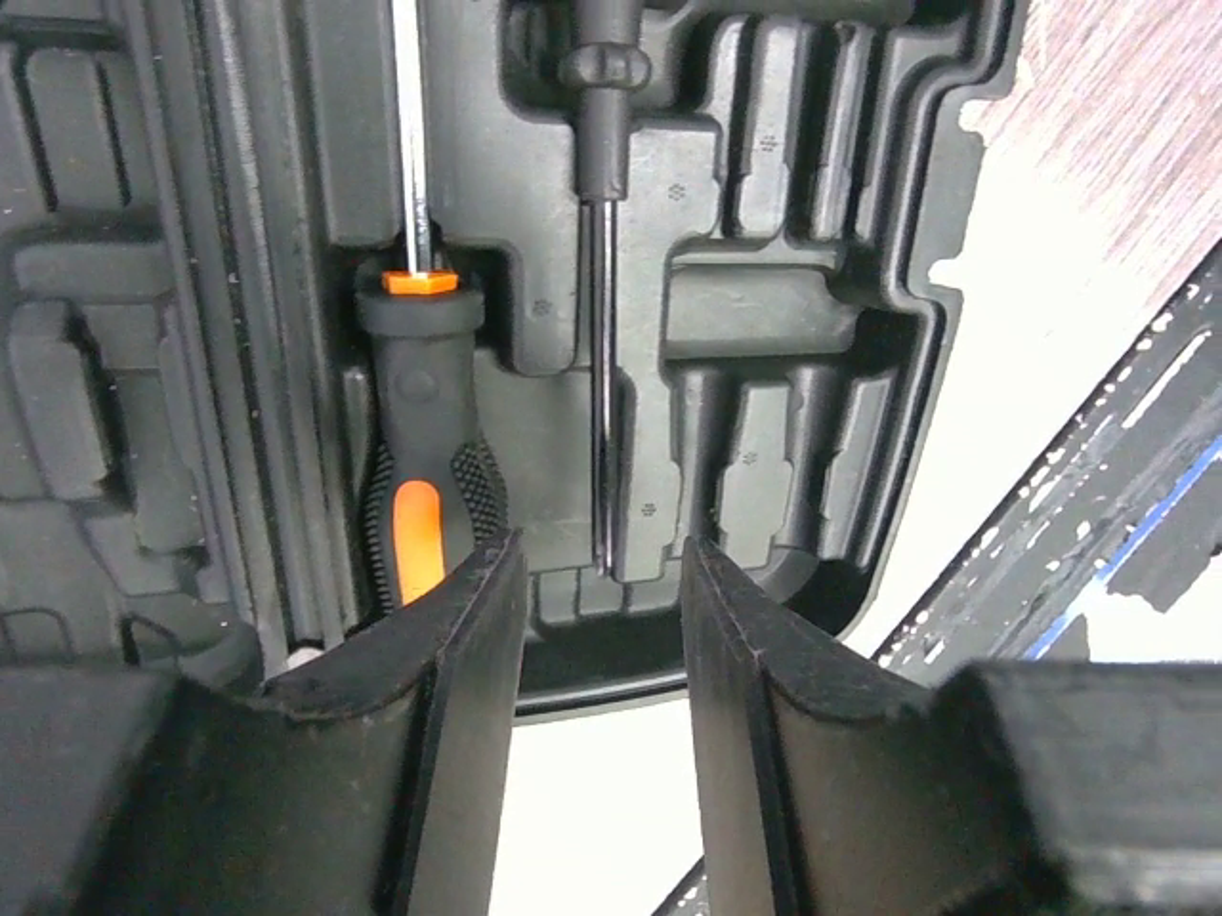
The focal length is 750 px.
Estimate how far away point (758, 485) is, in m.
0.19
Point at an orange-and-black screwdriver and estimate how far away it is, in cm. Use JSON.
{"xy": [440, 487], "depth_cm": 15.7}
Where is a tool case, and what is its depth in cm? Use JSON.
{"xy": [201, 195], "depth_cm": 12.5}
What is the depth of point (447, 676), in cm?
7.9
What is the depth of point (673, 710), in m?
0.25
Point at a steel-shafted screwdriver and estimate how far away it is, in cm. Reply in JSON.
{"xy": [604, 67], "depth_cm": 13.9}
